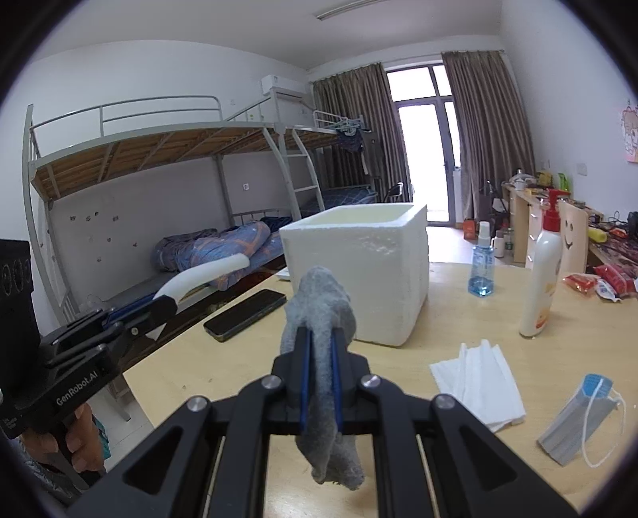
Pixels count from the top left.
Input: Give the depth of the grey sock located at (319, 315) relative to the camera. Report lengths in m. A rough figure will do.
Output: About 0.12 meters.
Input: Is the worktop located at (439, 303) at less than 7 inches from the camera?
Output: No.
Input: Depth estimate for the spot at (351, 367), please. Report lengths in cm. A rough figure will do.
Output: About 9 centimeters.
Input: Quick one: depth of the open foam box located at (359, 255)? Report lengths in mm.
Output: About 274 millimeters.
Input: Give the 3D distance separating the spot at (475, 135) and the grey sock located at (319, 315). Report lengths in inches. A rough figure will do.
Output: About 143 inches.
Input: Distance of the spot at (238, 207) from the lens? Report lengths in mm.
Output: About 2703 millimeters.
